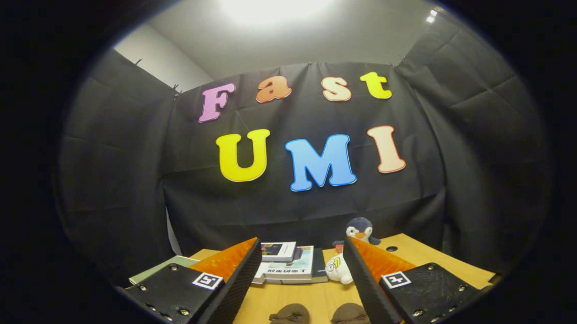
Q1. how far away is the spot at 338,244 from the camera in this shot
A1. 22.3 inches

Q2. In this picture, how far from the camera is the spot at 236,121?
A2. 40.1 inches

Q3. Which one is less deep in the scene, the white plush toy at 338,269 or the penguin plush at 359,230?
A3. the white plush toy

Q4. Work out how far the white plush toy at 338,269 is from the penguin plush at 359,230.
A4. 7.2 inches

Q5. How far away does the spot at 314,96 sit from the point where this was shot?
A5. 38.3 inches

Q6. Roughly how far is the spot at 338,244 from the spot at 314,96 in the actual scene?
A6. 37.0 inches

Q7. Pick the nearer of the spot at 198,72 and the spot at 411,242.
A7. the spot at 411,242

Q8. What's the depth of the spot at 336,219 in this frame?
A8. 32.2 inches

